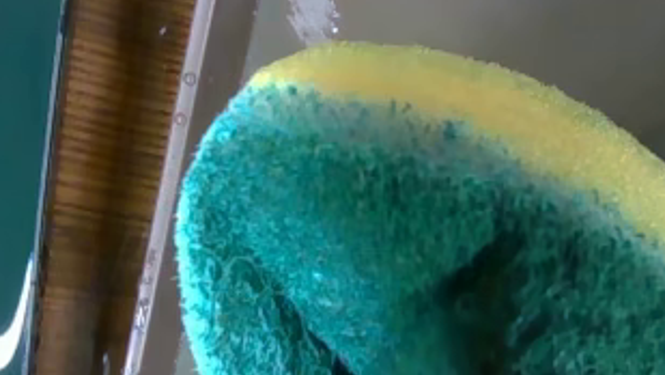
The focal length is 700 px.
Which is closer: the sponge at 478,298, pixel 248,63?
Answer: The sponge at 478,298.
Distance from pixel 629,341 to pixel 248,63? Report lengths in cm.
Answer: 14 centimeters.
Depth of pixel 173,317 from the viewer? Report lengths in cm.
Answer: 20 centimeters.
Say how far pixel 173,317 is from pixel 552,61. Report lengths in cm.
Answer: 13 centimeters.
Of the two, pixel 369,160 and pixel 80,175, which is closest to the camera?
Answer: Pixel 369,160.
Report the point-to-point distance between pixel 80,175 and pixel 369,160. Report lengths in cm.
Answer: 14 centimeters.
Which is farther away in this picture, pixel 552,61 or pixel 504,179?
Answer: Pixel 552,61.
